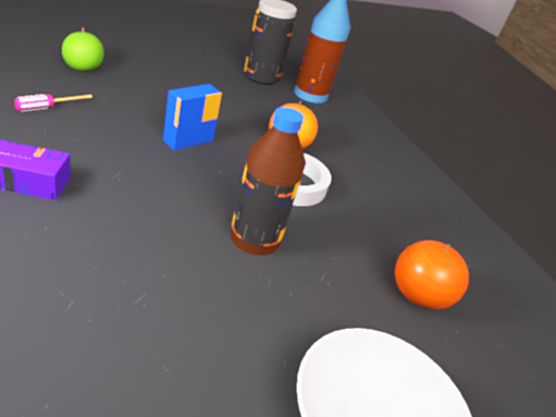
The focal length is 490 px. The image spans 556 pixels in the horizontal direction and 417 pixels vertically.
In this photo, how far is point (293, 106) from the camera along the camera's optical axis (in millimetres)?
746

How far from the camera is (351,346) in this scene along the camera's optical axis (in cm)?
46.6

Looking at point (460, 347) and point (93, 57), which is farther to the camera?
point (93, 57)

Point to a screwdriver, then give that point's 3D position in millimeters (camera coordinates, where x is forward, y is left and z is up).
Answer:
[41, 101], at (691, 349, 158)

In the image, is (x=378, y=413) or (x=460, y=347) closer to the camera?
(x=378, y=413)

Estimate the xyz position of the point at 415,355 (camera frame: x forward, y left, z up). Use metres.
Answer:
(0.464, -0.125, -0.134)

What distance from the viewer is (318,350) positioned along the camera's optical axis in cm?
44.2

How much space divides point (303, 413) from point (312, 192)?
12.88 inches

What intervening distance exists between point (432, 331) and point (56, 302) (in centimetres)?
39.1

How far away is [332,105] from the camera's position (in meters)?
0.948

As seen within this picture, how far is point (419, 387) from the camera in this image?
0.460 metres

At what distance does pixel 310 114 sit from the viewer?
744 mm

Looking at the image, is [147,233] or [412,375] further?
[147,233]

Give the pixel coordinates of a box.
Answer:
[192, 115]

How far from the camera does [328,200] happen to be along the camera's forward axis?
2.269ft

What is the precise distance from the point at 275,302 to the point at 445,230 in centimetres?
30.5

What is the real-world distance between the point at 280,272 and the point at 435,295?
166mm

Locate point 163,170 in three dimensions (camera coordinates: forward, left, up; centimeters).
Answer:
(65.6, 15.7, 5.2)

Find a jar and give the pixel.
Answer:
(270, 41)

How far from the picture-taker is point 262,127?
2.668ft
